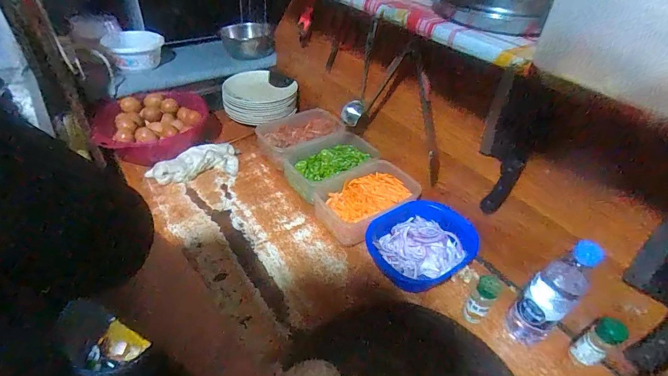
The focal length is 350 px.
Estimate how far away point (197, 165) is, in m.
0.873
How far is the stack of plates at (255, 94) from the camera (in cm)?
110.2
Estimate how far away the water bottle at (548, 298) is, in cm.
55.0
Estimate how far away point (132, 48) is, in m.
1.021
